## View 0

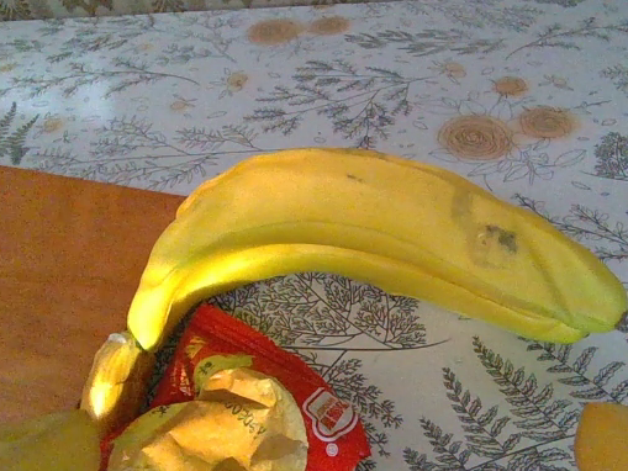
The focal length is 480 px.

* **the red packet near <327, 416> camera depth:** 5.8 in
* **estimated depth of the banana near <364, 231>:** 6.2 in
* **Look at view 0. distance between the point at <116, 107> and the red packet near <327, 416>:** 9.7 in
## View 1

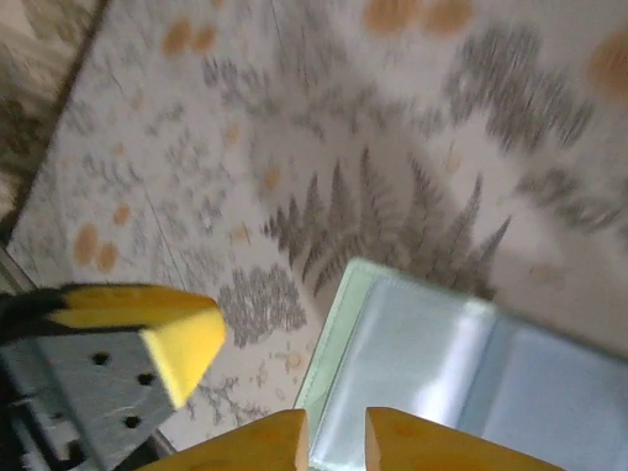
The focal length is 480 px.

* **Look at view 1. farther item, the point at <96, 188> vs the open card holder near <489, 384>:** the point at <96, 188>
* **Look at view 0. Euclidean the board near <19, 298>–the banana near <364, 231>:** 5.5 in
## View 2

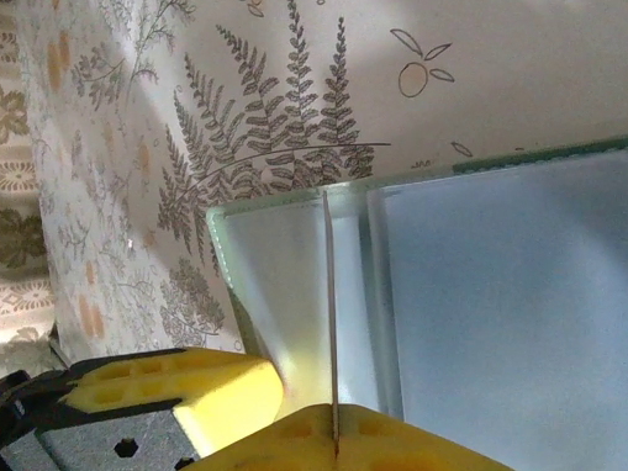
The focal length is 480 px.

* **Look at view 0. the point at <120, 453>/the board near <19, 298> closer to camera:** the point at <120, 453>
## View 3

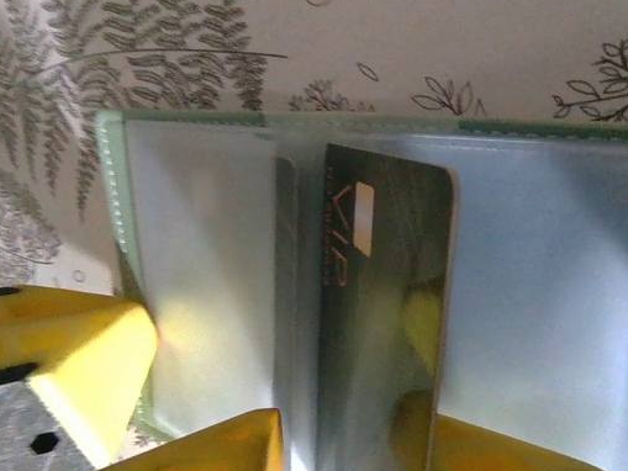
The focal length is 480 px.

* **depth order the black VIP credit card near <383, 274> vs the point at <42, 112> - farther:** the point at <42, 112>
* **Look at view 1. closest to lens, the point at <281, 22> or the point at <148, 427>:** the point at <148, 427>
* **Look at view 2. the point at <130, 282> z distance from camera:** 11.9 in
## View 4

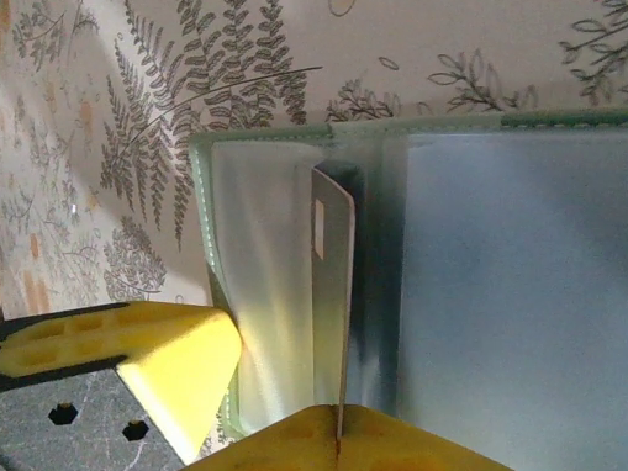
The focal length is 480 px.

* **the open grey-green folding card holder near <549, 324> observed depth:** 3.2 in
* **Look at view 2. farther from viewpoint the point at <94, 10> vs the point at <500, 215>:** the point at <94, 10>
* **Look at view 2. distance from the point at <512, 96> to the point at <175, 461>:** 5.0 in
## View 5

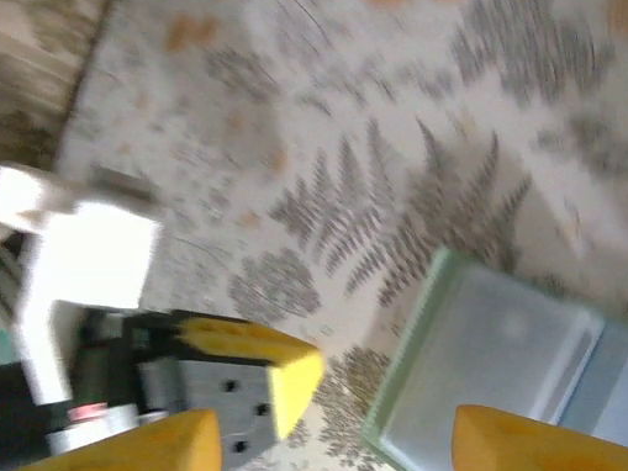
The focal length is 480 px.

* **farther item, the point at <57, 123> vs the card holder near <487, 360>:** the point at <57, 123>
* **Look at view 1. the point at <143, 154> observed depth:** 16.6 in
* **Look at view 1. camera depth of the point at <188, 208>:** 14.6 in
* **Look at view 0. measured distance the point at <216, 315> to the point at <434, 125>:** 6.5 in
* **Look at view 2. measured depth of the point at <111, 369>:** 6.5 in
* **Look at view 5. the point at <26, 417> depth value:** 6.5 in
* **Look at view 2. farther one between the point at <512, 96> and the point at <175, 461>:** the point at <175, 461>
